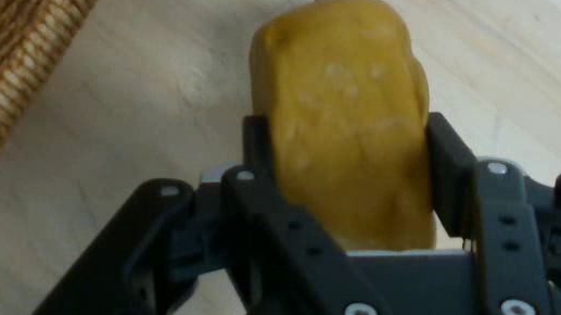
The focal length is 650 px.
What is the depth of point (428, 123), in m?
0.181
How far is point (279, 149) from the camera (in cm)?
17.3
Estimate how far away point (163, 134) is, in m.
0.238
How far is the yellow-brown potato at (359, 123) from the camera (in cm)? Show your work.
Real size ≈ 4.3 cm
Endpoints: (271, 128), (427, 120)
Apparent size = √((427 − 271)² + (128 − 120)²) = 156 px
Distance from the camera = focal length × real size / apparent size = 650 × 4.3 / 156 = 17.9 cm
